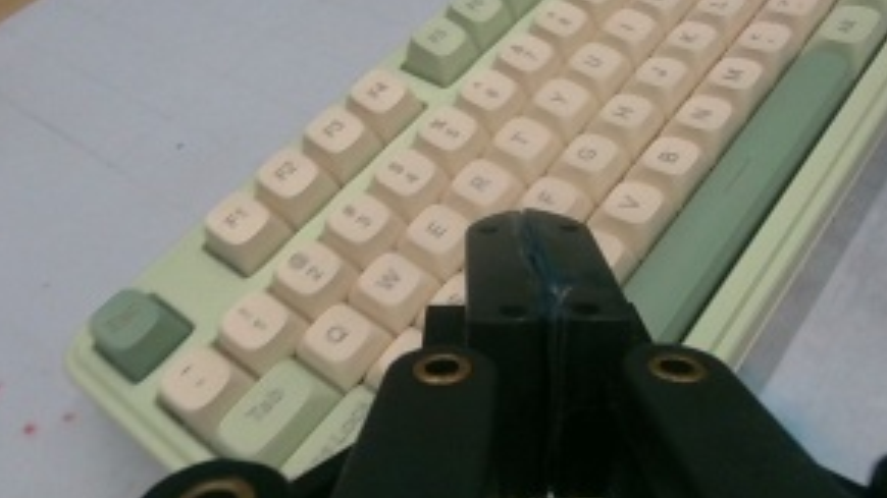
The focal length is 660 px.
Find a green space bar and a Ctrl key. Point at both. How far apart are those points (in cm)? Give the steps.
Green space bar: at (683, 273), depth ≈ 15.8 cm
Ctrl key: at (136, 328), depth ≈ 16.2 cm
Difference across the image ≈ 13.3 cm
Depth difference = 16.2 − 15.8 = 0.4 cm
Straight-line distance = √(difference across the image² + depth difference²) = √(13.3² + 0.4²) = 13.3 cm
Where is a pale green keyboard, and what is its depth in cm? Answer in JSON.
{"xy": [649, 90], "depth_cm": 19.1}
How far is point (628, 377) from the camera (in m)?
0.078
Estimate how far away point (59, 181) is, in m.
0.258
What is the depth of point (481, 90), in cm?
19.4
